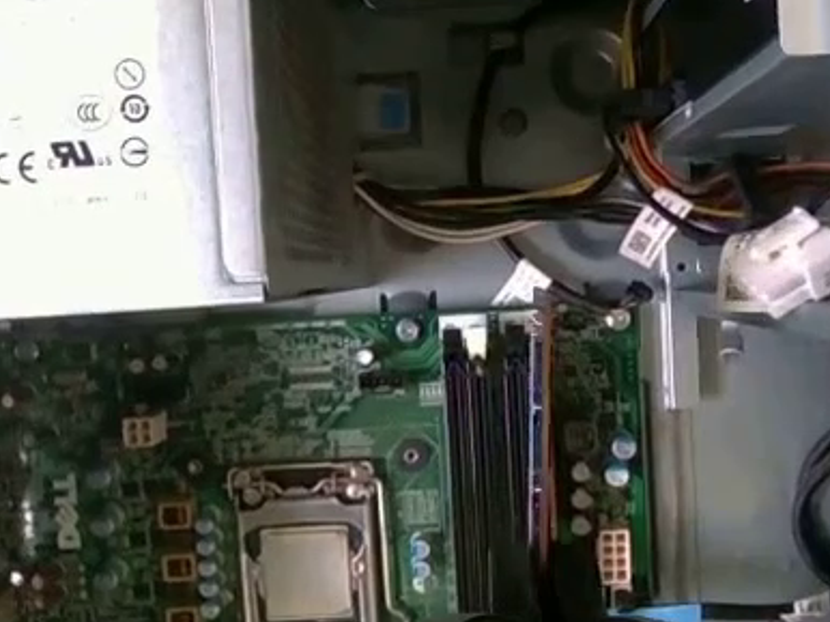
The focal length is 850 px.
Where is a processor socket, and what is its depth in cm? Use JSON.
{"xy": [312, 517], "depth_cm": 29.1}
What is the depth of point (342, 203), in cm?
25.1
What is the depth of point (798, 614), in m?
0.285
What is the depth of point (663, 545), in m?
0.309
